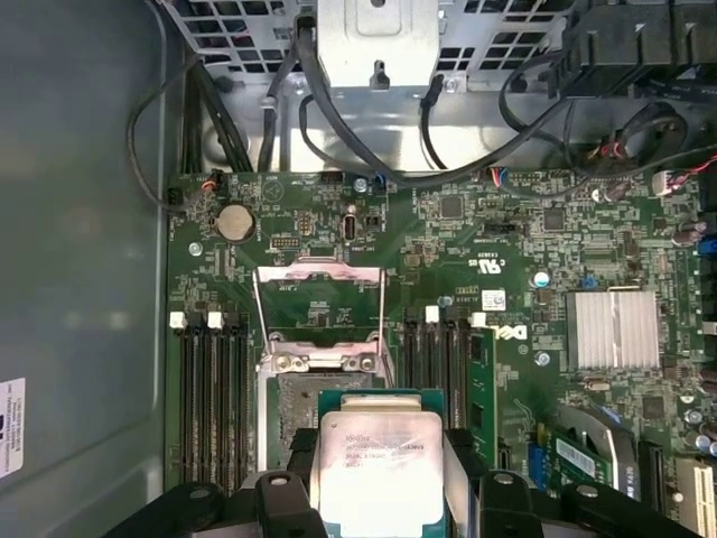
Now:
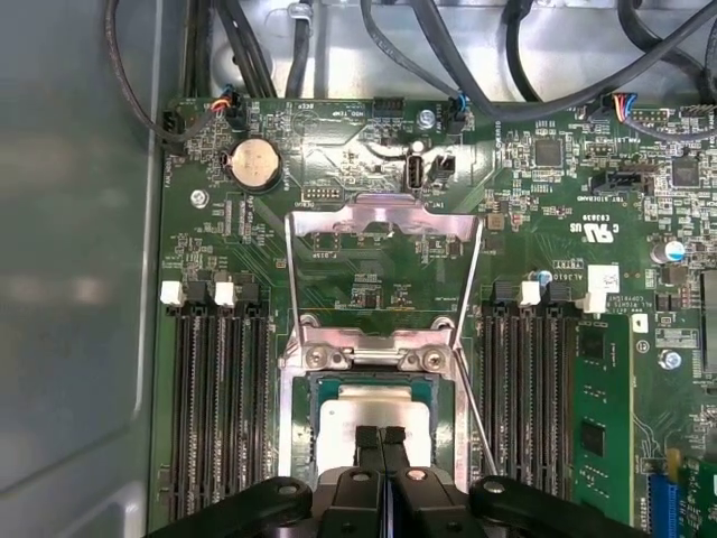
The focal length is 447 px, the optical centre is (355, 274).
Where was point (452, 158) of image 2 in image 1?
[377, 217]
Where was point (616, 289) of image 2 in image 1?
[503, 308]
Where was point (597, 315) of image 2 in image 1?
[478, 328]
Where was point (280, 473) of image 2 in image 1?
[259, 448]
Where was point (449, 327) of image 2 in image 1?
[377, 340]
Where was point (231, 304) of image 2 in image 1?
[219, 327]
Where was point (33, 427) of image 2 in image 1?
[92, 413]
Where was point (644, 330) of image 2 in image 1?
[524, 337]
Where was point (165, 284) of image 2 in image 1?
[172, 313]
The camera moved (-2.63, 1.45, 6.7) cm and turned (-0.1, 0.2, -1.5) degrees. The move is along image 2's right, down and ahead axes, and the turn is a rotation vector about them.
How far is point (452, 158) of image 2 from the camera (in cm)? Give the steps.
Match in image 1: (377, 217)
Lens distortion: small
Corrected for the turn = (377, 217) rotated by (0.1, -0.2, 1.5) degrees = (377, 217)
Shift in x = 377 - 452 = -75 px
Pixels from centre = 377 - 355 = 22 px
Depth = (focal length · move right - pixels from centre · move ahead) / shift = (447 · (-2.63) - 22 · 6.7) / (-75) = (-1175.61 - 147.4) / (-75) = -1323.01 / (-75) = 17.6 cm
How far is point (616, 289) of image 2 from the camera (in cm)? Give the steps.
Match in image 1: (503, 308)
Lens distortion: small
Corrected for the turn = (503, 308) rotated by (0.1, -0.2, 1.5) degrees = (500, 311)
Shift in x = 500 - 616 = -116 px
Pixels from centre = 500 - 355 = 145 px
Depth = (focal length · move right - pixels from centre · move ahead) / shift = (447 · (-2.63) - 145 · 6.7) / (-116) = (-1175.61 - 971.5) / (-116) = -2147.11 / (-116) = 18.5 cm
